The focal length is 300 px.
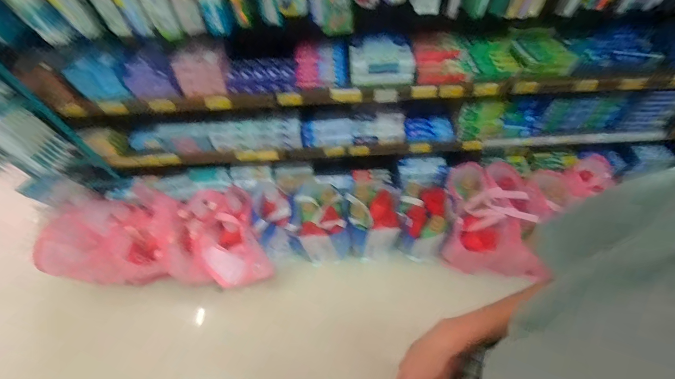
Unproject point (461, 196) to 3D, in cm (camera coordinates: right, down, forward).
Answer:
(58.6, 3.2, 144.4)

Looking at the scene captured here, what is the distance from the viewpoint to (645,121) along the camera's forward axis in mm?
1437

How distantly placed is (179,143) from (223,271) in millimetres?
590

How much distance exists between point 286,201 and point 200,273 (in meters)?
0.482

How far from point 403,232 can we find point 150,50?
123.7cm

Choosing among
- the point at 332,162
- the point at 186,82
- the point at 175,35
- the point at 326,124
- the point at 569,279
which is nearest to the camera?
the point at 569,279

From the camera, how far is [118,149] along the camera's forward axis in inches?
54.45

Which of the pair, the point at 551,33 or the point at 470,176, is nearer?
the point at 551,33

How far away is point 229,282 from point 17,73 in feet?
3.491

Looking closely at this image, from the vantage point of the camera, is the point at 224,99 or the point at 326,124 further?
the point at 326,124

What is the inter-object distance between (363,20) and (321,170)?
2.500ft

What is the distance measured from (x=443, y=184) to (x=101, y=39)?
150.5 centimetres

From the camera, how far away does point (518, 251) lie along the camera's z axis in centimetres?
134.8

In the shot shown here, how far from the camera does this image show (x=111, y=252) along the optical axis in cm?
137.5

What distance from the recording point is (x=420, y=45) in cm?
116.7

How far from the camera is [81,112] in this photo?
1174 millimetres

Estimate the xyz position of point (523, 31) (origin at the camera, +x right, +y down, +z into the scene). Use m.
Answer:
(0.725, -0.617, 1.187)

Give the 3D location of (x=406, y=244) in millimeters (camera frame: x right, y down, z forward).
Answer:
(338, 267, 1487)

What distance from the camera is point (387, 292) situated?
1.612 m

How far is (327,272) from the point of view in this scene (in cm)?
157.6

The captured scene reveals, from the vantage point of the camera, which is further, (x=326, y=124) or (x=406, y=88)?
(x=326, y=124)

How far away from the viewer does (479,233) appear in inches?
53.37

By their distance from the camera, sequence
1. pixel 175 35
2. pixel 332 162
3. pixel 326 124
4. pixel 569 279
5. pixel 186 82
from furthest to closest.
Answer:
pixel 332 162 → pixel 326 124 → pixel 186 82 → pixel 175 35 → pixel 569 279
